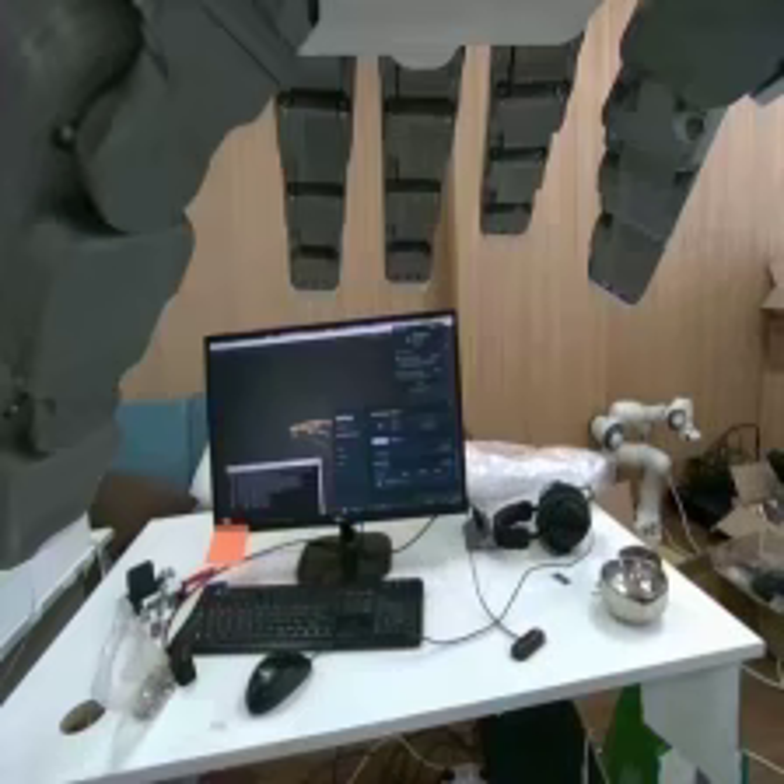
Edge to edge, how wide is the round metal bowl at [635, 593] in centimeters?
Answer:
10.3 centimetres
What distance separates the round metal bowl at [635, 593] from the camera in centimeters?
Answer:
80.6 centimetres
How long is the dark monitor in centimeters?
Answer:
53.1 centimetres
Looking at this photo, what's the depth of the dark monitor in centimeters?
Answer:
102.2 centimetres
